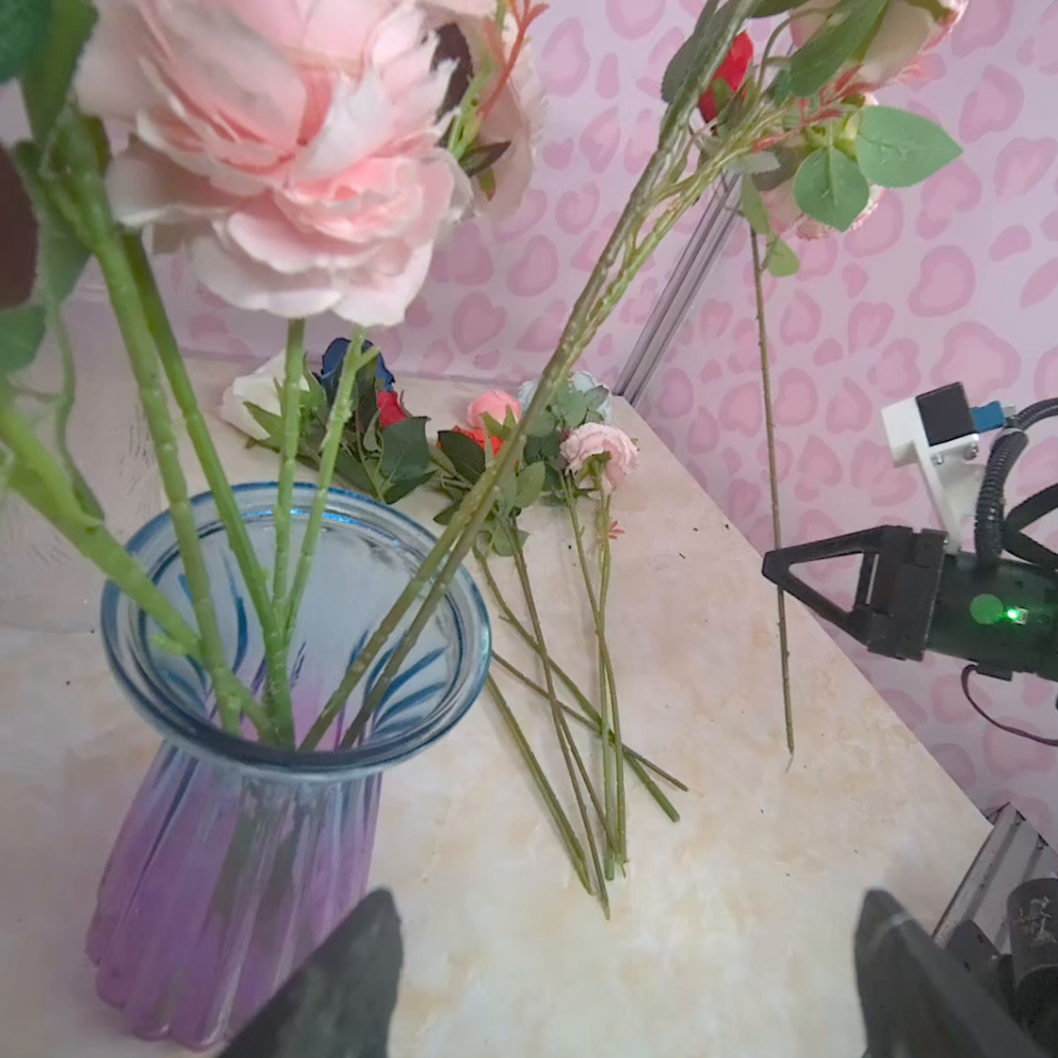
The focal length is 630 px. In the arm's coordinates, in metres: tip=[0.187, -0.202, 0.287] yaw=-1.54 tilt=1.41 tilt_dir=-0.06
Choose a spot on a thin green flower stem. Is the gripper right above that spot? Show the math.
Thin green flower stem: at (561, 821)
Where the gripper would land: below the image
Error right in the image ≈ 0.104 m
Error up in the image ≈ 0.196 m
Image right, in the arm's axes = (cos(yaw), sin(yaw)) = (cos(-1.54), sin(-1.54)) = (0.031, -1.000)
Image up, in the arm's axes = (-sin(yaw), cos(yaw)) = (1.000, 0.031)
Move = error right × image right + error up × image up = 0.104 × (0.031, -1.000) + 0.196 × (1.000, 0.031) = (0.199, -0.098) m
Goal = tip + move = (0.187, -0.202) + (0.199, -0.098) = (0.386, -0.300) m
Distance to move = √(0.199² + (-0.098)²) = 0.222 m
Lined up (within 0.02 m)? 0.222 ≥ 0.02, so no
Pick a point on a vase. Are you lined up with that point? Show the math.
Vase: at (235, 877)
Where the gripper would land: below the image
Error right in the image ≈ -0.062 m
Error up in the image ≈ 0.074 m
Image right, in the arm's axes = (cos(yaw), sin(yaw)) = (cos(-1.54), sin(-1.54)) = (0.031, -1.000)
Image up, in the arm's axes = (-sin(yaw), cos(yaw)) = (1.000, 0.031)
Move = error right × image right + error up × image up = -0.062 × (0.031, -1.000) + 0.074 × (1.000, 0.031) = (0.072, 0.064) m
Goal = tip + move = (0.187, -0.202) + (0.072, 0.064) = (0.259, -0.138) m
Distance to move = √(0.072² + 0.064²) = 0.096 m
Lined up (within 0.02 m)? 0.096 ≥ 0.02, so no
